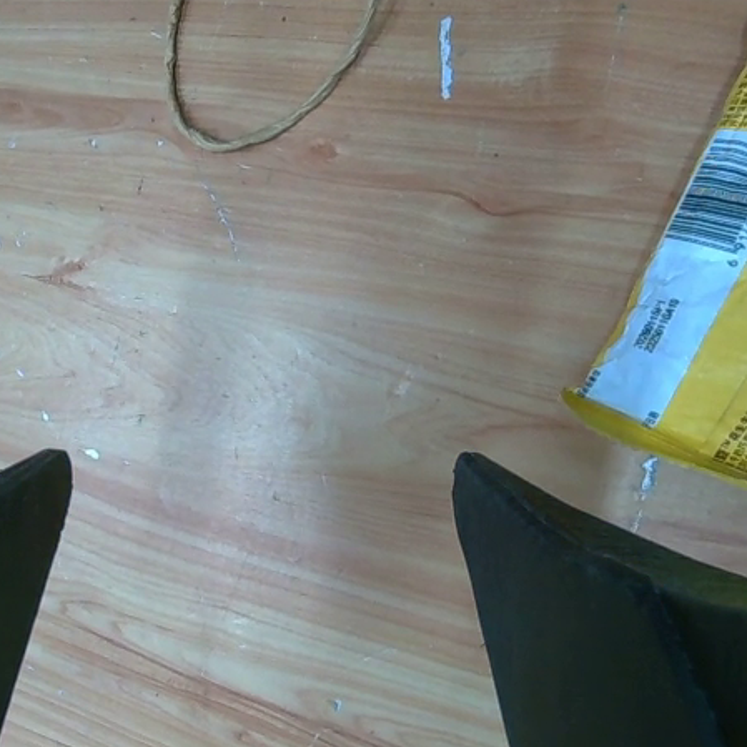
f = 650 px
To align with the gripper, the yellow packet at x=732, y=305 must be shifted in the image frame to the left.
In the photo, the loop handle at x=275, y=89 appears, relative to the yellow packet at x=732, y=305, more to the left.
Vertical direction of the loop handle at x=275, y=89 from the yellow packet at x=732, y=305 in the frame: up
